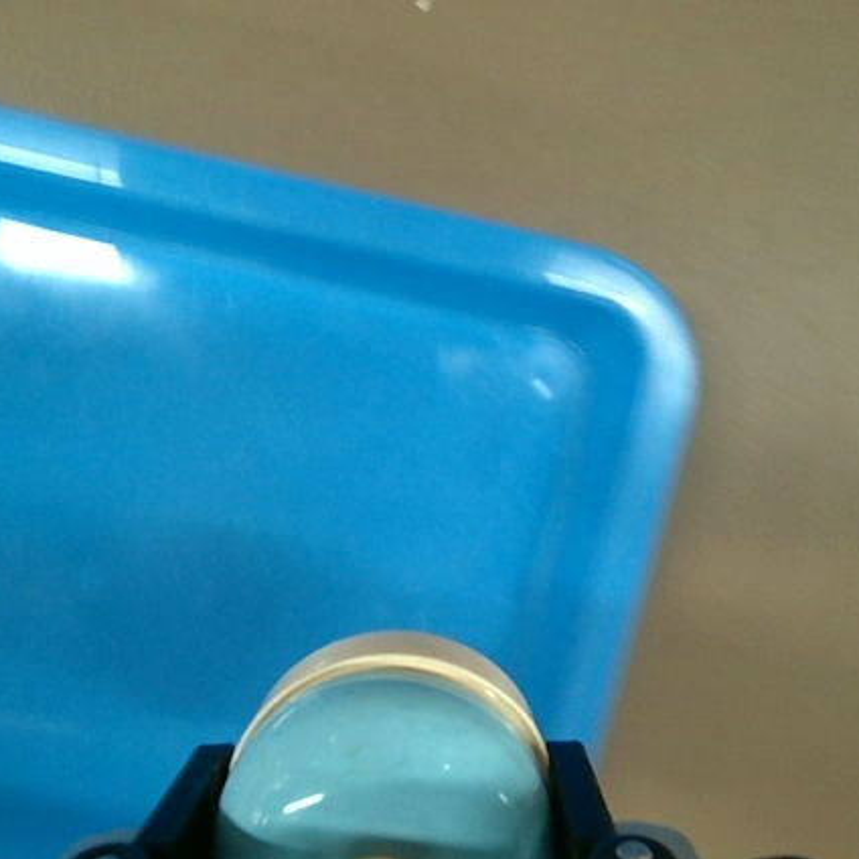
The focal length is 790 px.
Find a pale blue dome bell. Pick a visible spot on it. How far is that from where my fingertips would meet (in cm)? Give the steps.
Where the fingertips would meet: pixel (388, 774), depth ≈ 16.4 cm
Pale blue dome bell: pixel (385, 803), depth ≈ 11.9 cm
Ahead = object depth − fingertip depth = 11.9 − 16.4 = -4.5 cm
Right of the fingertips ≈ 0.2 cm
Down from the fingertips ≈ -1.2 cm
Straight-line distance = √(ahead² + right² + down²) = √((-4.5)² + 0.2² + (-1.2)²) = 4.7 cm
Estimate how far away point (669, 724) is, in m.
0.27
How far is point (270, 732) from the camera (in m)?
0.13
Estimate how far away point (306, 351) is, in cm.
24.4
